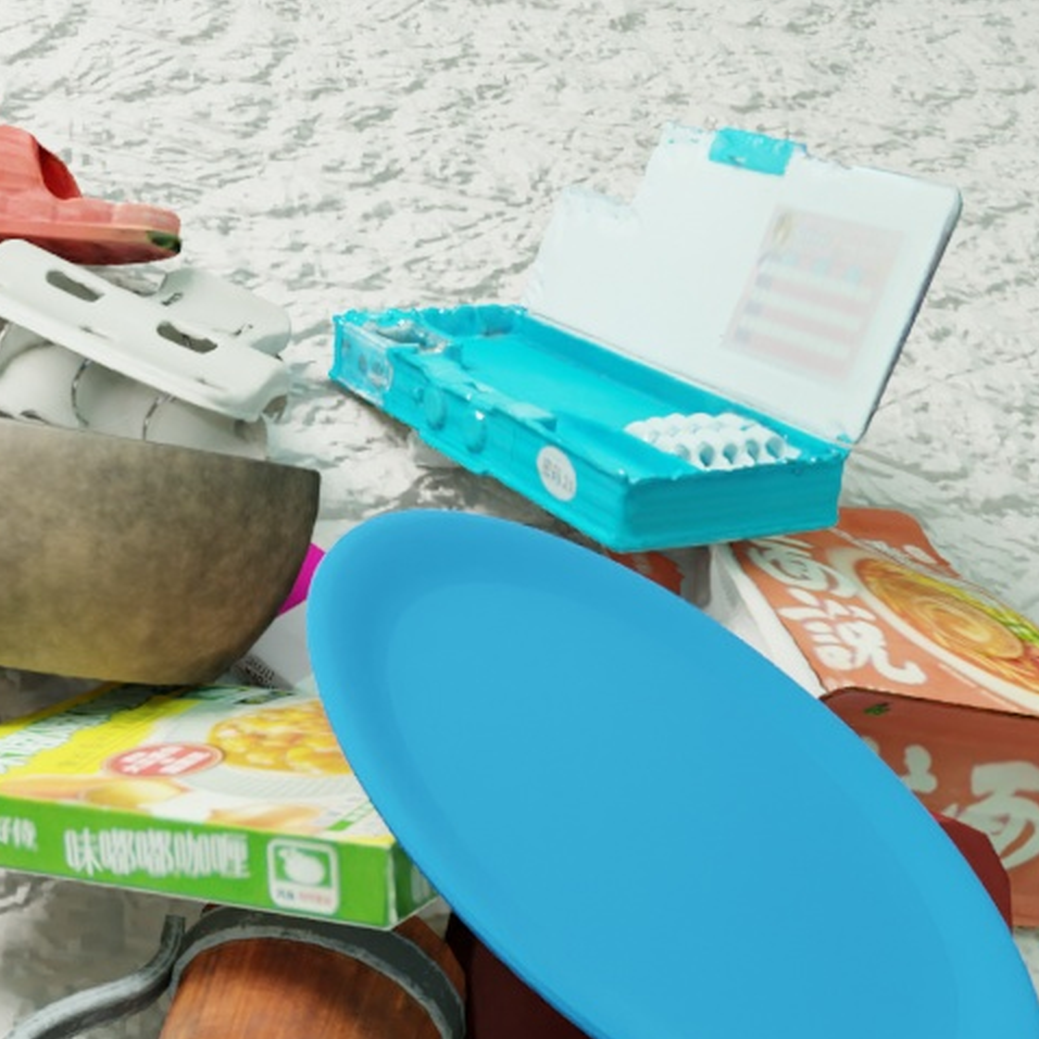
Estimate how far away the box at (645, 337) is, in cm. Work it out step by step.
Edges: (333, 318), (918, 313)
True span ≈ 21.7 cm
Span in the image = √((918 − 333)² + (318 − 313)²) = 585 px
Focal length ≈ 1990 px
Depth = focal length × true span / span in the image = 1990 × 21.7 / 585 = 73.8 cm
